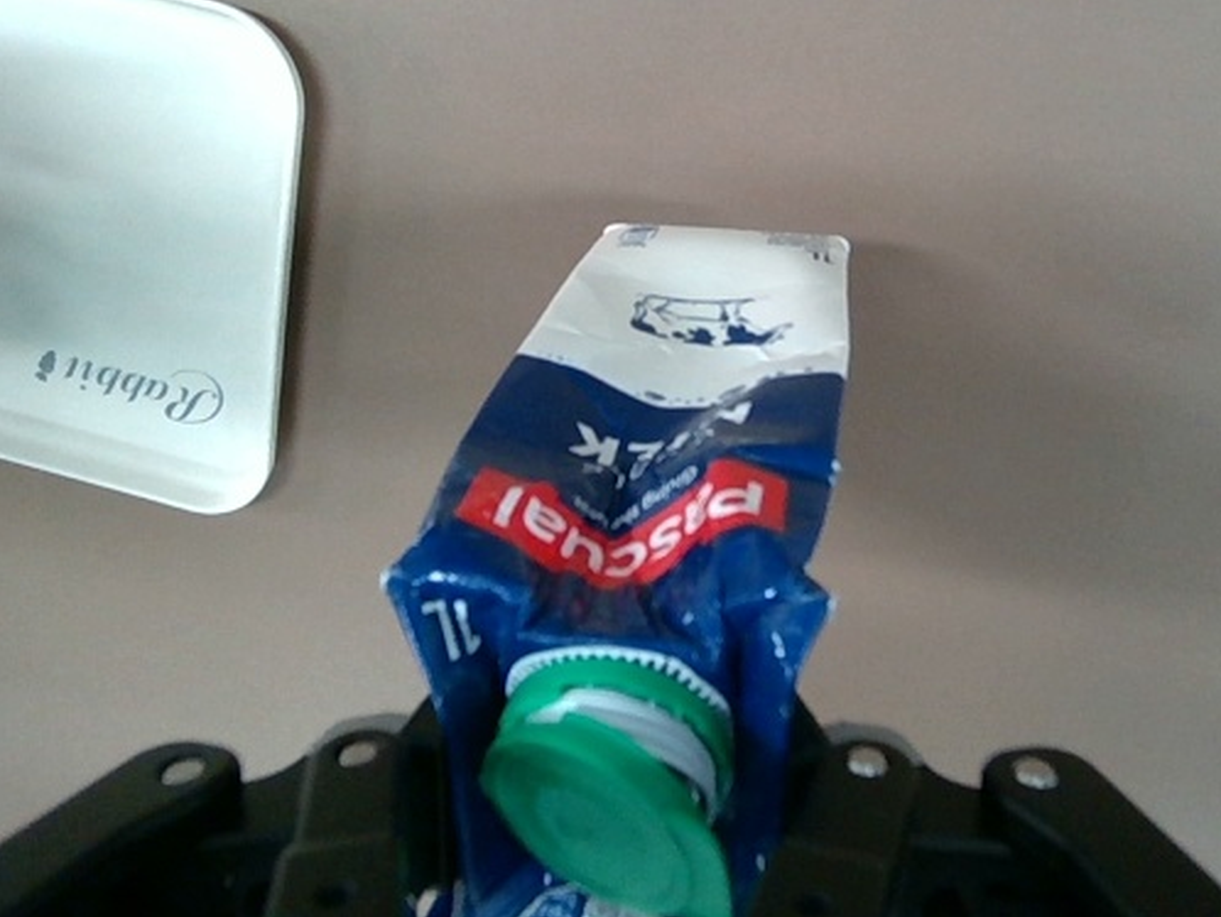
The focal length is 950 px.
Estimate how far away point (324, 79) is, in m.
0.357
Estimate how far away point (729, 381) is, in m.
0.196
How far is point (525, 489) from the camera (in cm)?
14.8
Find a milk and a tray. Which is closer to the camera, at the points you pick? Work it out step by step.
Milk: at (650, 479), depth ≈ 15.8 cm
Tray: at (77, 234), depth ≈ 39.0 cm
Compare the depths: 15.8 < 39.0
Closer: milk
